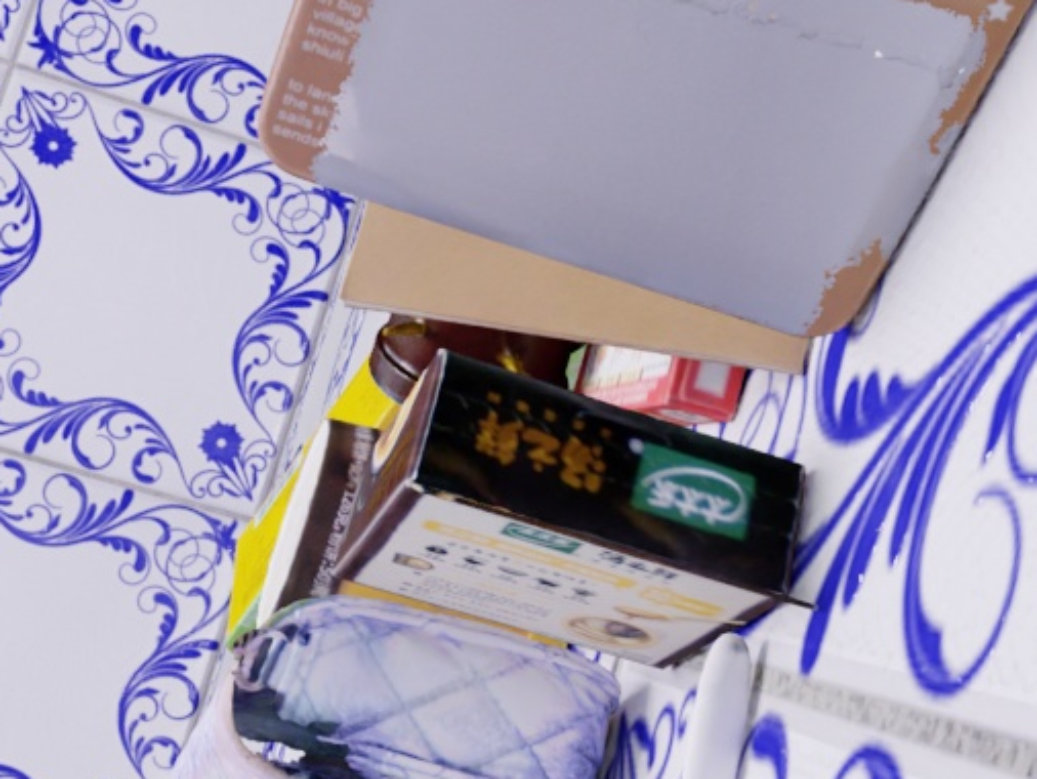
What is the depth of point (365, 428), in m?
0.875
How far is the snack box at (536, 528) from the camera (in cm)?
54.6
